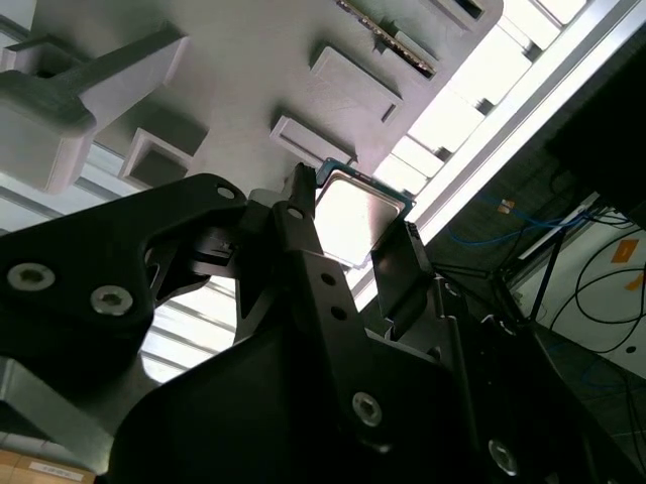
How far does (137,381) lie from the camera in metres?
0.07

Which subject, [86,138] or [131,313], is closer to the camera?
[131,313]

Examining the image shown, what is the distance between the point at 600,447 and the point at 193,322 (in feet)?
1.12

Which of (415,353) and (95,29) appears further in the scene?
(95,29)

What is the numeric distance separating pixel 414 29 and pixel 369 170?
91 millimetres

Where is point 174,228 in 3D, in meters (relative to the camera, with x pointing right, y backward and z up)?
(-0.034, -0.091, 0.003)

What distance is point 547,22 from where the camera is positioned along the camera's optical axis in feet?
0.76

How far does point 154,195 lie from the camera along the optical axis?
0.315 feet

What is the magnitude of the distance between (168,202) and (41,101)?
0.06 m

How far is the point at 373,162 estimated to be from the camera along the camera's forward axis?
10.82 inches

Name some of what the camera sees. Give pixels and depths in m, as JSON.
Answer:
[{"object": "cpu", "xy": [353, 217], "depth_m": 0.149}]

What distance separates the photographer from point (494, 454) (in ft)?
0.23

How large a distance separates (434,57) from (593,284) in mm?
1413

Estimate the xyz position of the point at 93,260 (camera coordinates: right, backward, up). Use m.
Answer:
(-0.042, -0.072, -0.004)

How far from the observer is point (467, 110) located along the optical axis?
0.26 m

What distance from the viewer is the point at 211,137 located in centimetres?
26.3

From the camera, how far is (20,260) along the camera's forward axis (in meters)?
0.07

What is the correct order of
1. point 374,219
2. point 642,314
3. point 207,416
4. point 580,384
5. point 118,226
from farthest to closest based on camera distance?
1. point 580,384
2. point 642,314
3. point 374,219
4. point 118,226
5. point 207,416
